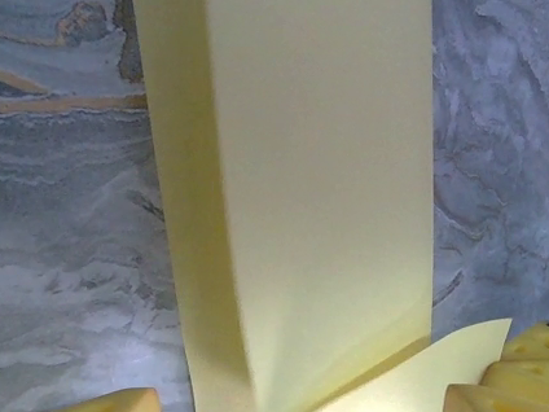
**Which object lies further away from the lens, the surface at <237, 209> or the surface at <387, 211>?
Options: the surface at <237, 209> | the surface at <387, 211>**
the surface at <387, 211>

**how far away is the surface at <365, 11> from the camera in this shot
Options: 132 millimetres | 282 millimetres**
132 millimetres

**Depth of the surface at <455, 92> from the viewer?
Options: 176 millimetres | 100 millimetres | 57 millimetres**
176 millimetres

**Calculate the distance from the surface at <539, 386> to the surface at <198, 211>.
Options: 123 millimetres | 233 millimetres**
123 millimetres

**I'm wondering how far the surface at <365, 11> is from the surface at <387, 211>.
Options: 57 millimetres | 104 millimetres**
57 millimetres

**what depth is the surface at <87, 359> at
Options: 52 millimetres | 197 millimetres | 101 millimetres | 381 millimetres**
101 millimetres

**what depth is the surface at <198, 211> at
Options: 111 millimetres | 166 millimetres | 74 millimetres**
111 millimetres

